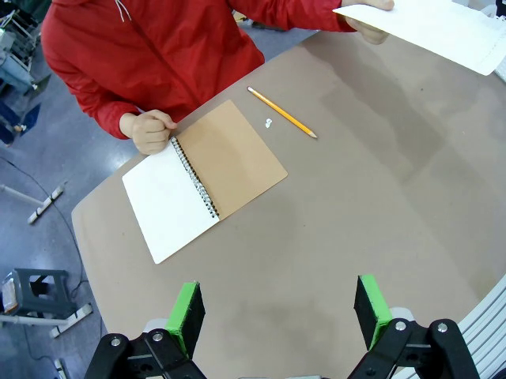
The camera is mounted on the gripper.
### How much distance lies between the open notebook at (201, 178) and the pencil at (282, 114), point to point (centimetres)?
Straight line: 18.7 cm.

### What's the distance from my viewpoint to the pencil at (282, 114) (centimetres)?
Roughly 50.1 cm.

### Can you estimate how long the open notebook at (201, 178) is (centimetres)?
27.9 cm.

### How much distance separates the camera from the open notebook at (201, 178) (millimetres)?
Around 511 mm.

